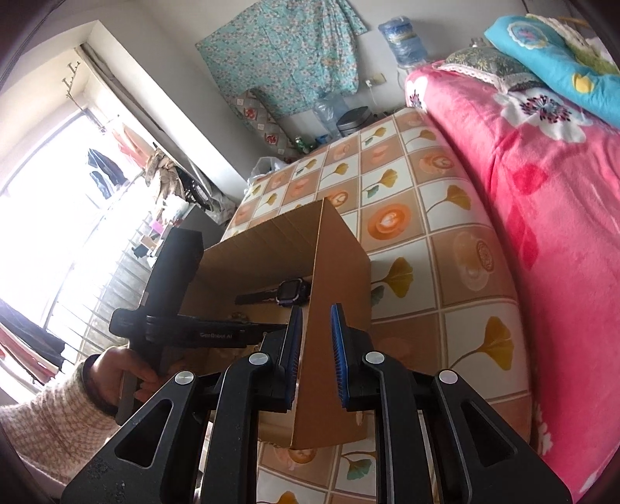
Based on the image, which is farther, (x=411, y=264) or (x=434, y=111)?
(x=434, y=111)

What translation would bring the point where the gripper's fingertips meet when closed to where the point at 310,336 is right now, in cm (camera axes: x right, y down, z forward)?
(-0.5, 1.6, 1.6)

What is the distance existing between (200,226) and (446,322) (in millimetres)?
1660

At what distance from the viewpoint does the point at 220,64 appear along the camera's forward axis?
4.692 feet

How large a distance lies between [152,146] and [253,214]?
2248mm

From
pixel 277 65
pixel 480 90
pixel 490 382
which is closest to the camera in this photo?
pixel 490 382

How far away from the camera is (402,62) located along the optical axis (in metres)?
1.224

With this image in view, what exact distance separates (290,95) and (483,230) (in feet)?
6.535

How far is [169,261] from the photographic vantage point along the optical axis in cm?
17.7

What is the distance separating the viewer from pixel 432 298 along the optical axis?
0.217 metres

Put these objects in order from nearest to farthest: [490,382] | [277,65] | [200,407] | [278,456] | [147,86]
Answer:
[200,407] → [490,382] → [278,456] → [147,86] → [277,65]

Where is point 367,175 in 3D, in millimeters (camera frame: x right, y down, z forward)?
(93, -147, 416)

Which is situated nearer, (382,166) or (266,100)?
(382,166)

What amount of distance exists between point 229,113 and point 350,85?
41.57 inches

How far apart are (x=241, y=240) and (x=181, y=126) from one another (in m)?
1.727

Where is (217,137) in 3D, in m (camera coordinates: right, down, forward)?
(-0.777, -0.912, 1.584)

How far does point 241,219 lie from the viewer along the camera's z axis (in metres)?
0.611

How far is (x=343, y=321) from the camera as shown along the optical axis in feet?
0.343

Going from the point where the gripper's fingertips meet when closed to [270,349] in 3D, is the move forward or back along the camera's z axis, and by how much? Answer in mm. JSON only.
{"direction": "back", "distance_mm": 41}

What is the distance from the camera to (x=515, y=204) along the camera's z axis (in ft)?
0.656

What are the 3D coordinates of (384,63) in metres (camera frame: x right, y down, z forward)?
(0.531, -1.487, 1.356)

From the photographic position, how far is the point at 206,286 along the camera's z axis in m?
0.396

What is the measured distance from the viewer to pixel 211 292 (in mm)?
402

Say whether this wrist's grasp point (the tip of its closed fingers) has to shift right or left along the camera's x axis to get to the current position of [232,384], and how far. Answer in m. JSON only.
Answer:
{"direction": "left", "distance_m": 0.028}

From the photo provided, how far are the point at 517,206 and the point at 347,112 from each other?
69.00 inches

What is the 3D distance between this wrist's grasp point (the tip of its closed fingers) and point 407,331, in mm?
129

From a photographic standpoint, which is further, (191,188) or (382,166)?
(191,188)
